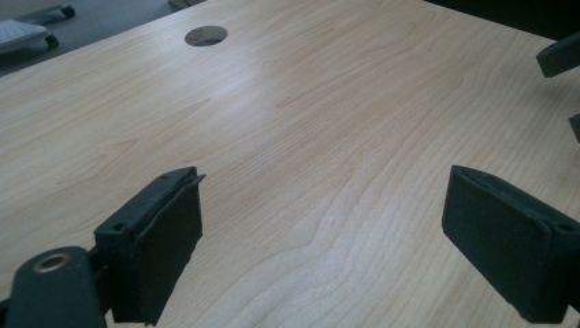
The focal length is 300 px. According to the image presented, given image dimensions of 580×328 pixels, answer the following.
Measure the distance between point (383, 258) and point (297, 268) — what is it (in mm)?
50

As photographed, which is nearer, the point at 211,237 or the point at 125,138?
the point at 211,237

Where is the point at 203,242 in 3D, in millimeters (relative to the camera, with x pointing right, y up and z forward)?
(-53, -48, 180)

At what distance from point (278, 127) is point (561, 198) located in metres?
0.20

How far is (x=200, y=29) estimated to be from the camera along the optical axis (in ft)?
1.18

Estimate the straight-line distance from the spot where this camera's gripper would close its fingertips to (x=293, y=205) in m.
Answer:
0.08

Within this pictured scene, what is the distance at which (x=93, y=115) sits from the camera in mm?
261

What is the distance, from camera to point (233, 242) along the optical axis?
180 millimetres

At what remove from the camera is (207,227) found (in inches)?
7.34

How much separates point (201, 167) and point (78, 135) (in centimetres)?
11.7

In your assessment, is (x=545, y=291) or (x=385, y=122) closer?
(x=545, y=291)

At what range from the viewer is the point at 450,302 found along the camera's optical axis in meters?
0.15

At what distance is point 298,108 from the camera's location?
256 mm

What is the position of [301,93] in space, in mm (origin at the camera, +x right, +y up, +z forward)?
(10, 64, 269)

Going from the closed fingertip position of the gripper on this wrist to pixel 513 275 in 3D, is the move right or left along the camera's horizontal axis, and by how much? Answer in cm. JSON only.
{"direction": "right", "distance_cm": 4.3}

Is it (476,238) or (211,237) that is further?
(211,237)

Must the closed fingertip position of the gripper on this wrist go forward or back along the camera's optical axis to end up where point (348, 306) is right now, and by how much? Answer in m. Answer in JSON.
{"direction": "forward", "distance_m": 0.040}

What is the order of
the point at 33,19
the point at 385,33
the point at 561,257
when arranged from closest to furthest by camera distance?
1. the point at 561,257
2. the point at 385,33
3. the point at 33,19

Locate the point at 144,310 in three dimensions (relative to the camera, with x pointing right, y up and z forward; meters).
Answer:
(-0.032, -0.032, 0.065)

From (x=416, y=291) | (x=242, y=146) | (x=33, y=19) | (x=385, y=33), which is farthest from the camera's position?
(x=33, y=19)

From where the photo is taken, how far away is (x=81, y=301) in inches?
1.94

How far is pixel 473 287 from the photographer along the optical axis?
0.517 ft

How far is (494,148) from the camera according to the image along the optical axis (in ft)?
0.72

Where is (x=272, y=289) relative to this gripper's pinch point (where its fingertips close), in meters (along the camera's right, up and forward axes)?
(-0.019, -0.061, 0.048)

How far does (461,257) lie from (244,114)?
0.19m

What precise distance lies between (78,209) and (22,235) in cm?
3.3

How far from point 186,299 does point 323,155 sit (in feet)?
0.42
